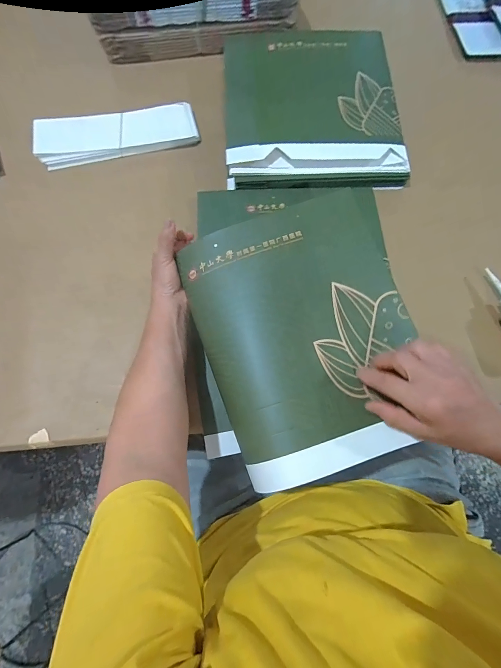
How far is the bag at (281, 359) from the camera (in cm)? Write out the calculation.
Endpoints: (282, 190), (282, 491)
Actual size ≈ 37.2 cm
Size in the image = 491 - 190 = 301 px
Focal length ≈ 320 px
Depth = focal length × actual size / size in the image = 320 × 37.2 / 301 = 39.5 cm
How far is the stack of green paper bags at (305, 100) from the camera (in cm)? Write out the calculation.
Endpoints: (224, 111), (398, 111)
Actual size ≈ 34.1 cm
Size in the image = 398 - 224 = 174 px
Depth = focal length × actual size / size in the image = 320 × 34.1 / 174 = 62.7 cm
